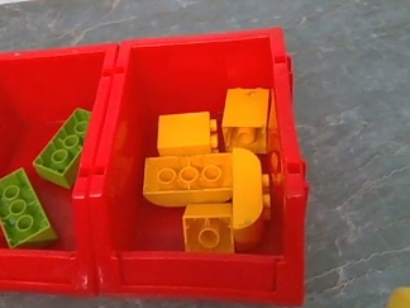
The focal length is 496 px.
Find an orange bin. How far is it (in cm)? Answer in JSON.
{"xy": [200, 263], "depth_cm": 28.4}
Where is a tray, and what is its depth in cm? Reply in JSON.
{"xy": [41, 269], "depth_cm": 31.1}
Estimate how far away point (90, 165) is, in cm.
30.6
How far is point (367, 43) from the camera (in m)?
0.430
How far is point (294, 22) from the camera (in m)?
0.469
